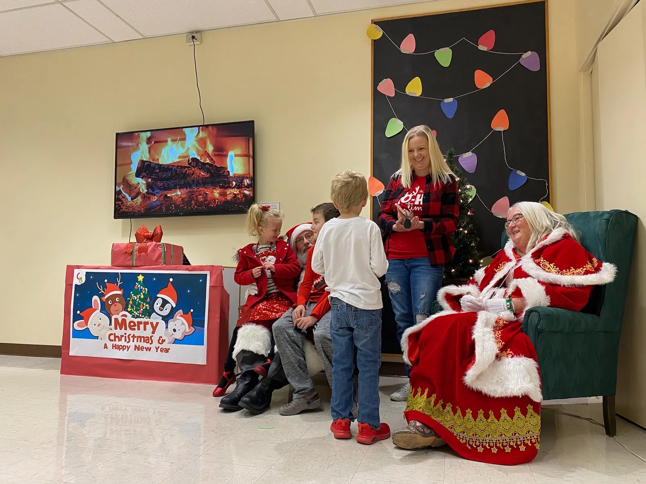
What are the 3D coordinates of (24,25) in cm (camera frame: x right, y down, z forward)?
(-249, -180, 403)

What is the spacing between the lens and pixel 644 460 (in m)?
1.86

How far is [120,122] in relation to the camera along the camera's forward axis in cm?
430

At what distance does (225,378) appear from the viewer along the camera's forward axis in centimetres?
286

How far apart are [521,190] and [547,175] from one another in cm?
19

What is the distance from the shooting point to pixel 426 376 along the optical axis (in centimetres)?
196

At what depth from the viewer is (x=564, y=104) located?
11.0ft

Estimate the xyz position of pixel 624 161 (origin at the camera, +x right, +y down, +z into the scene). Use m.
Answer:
(1.53, -0.41, 2.46)

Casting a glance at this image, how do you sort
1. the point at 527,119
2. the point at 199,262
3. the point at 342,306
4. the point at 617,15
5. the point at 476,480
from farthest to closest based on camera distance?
the point at 199,262 > the point at 527,119 > the point at 617,15 > the point at 342,306 > the point at 476,480

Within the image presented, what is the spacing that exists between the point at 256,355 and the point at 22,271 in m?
3.02

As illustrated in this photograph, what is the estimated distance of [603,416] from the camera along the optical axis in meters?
2.34

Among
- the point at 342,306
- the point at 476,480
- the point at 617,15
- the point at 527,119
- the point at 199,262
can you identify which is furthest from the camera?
the point at 199,262

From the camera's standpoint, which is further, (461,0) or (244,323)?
(461,0)

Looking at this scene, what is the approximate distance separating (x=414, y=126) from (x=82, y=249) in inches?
121

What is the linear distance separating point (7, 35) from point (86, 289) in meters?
2.51

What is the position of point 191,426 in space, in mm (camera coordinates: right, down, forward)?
(-611, 858, 2244)

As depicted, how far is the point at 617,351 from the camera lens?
2.17m

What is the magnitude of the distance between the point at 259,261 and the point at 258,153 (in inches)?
53.1

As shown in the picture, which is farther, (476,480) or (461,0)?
(461,0)

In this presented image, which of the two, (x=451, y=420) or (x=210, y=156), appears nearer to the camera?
(x=451, y=420)

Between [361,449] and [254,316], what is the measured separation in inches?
43.8

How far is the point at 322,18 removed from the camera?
387cm

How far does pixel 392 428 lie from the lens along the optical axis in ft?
7.31
